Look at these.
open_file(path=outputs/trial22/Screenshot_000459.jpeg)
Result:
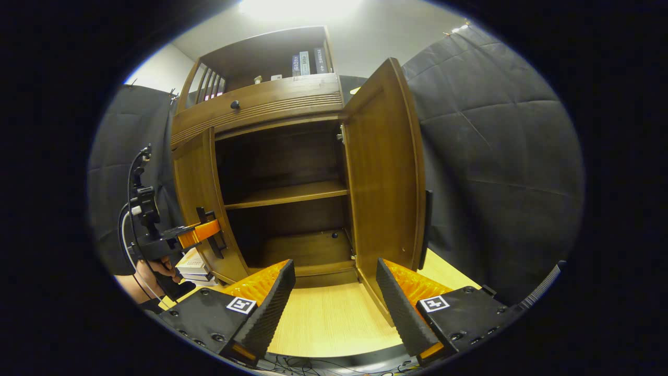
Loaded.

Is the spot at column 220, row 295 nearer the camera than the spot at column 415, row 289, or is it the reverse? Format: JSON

{"estimate": "spot at column 220, row 295"}

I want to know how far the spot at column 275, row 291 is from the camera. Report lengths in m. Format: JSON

{"estimate_m": 0.087}

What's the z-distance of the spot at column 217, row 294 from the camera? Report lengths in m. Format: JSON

{"estimate_m": 0.061}

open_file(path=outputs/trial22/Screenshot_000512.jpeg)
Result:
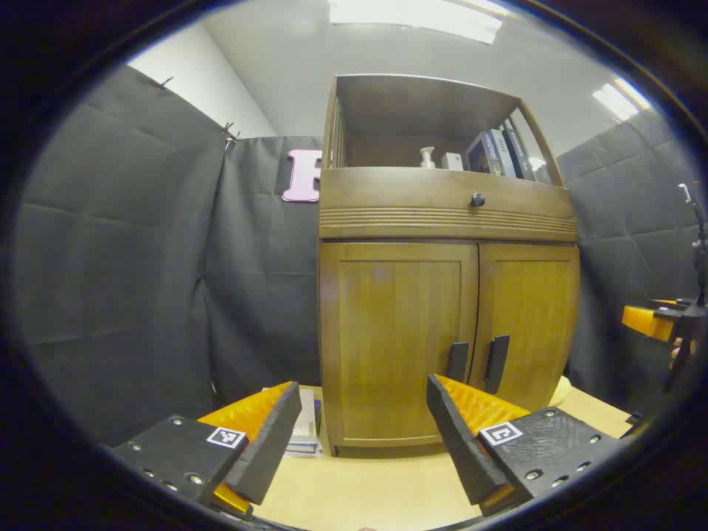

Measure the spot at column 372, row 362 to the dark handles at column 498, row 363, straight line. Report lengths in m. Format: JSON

{"estimate_m": 0.202}

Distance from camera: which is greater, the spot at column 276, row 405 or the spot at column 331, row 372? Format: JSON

{"estimate": "spot at column 331, row 372"}

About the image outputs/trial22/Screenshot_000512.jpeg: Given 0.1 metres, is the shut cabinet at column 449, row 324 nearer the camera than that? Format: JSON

{"estimate": false}

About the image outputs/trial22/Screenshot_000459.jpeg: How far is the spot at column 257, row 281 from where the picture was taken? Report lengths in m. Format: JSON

{"estimate_m": 0.096}

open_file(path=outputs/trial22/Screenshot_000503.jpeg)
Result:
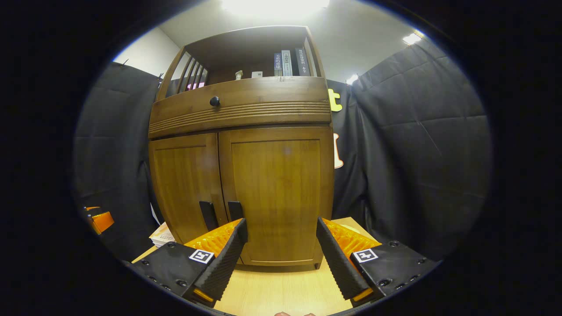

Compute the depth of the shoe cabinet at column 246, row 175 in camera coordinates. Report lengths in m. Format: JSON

{"estimate_m": 0.329}

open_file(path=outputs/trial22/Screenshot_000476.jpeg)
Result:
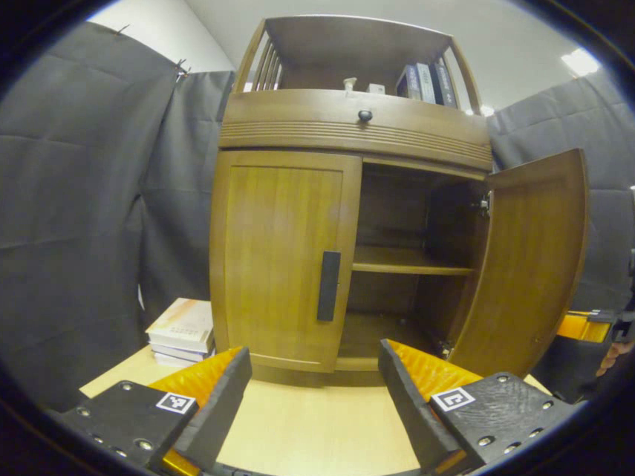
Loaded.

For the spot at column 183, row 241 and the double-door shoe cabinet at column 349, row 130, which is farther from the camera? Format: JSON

{"estimate": "spot at column 183, row 241"}

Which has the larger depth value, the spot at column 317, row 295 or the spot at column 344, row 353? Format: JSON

{"estimate": "spot at column 344, row 353"}

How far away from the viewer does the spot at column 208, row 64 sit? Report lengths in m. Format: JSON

{"estimate_m": 0.944}

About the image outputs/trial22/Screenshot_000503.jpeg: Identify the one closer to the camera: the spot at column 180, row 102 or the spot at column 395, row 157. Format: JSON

{"estimate": "spot at column 180, row 102"}

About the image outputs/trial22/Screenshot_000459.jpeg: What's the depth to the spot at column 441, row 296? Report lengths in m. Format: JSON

{"estimate_m": 0.061}

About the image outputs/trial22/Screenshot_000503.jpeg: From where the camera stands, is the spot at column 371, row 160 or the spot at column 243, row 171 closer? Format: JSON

{"estimate": "spot at column 243, row 171"}

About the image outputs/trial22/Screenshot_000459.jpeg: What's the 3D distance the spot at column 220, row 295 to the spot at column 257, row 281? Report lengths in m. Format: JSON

{"estimate_m": 0.037}

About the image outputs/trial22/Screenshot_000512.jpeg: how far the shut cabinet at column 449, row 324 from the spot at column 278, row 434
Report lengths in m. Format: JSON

{"estimate_m": 0.302}

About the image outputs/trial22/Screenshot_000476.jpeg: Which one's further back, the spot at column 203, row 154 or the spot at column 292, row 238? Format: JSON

{"estimate": "spot at column 203, row 154"}

